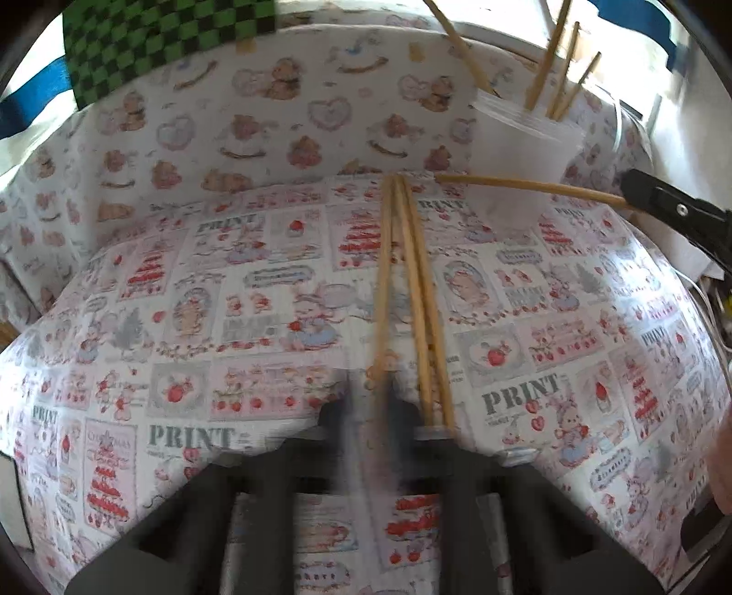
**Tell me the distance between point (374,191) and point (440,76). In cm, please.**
about 12.6 cm

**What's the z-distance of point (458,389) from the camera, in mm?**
about 131 mm

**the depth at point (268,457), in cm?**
about 6.9 cm

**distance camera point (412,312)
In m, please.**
about 0.155 m

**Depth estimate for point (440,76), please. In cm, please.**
about 17.5 cm

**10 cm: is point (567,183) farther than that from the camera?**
yes

